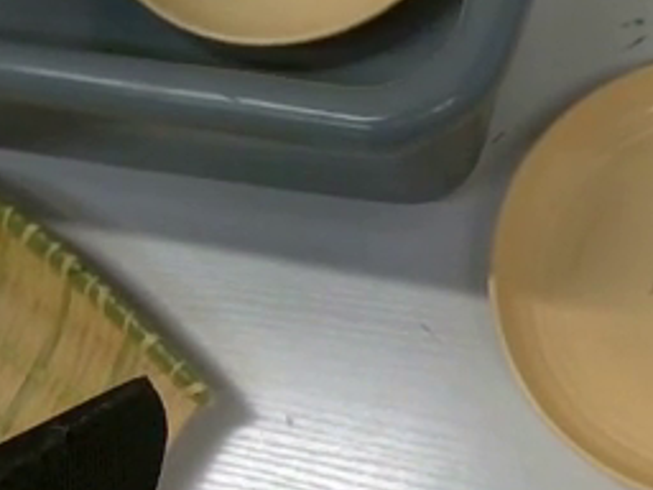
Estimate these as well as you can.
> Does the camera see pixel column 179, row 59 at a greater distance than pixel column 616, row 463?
Yes
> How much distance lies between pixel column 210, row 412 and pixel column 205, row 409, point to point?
0.1 inches
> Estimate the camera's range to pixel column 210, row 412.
18.0 inches
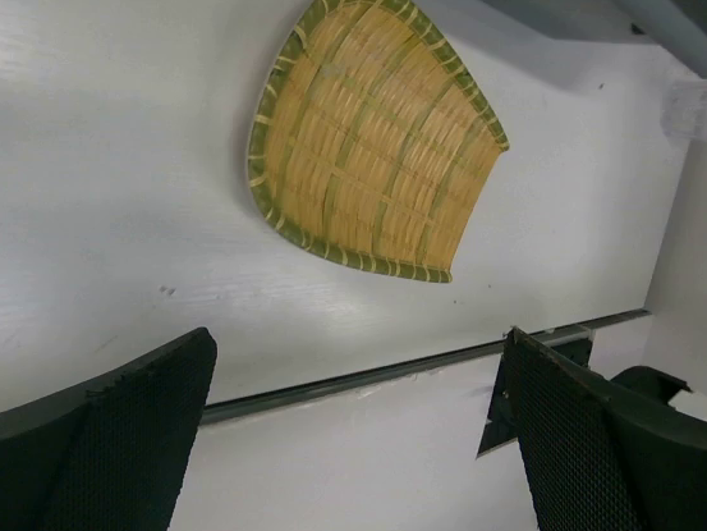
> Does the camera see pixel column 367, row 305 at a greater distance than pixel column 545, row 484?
Yes
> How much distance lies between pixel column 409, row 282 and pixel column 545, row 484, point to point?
12.5 inches
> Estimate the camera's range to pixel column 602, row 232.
23.8 inches
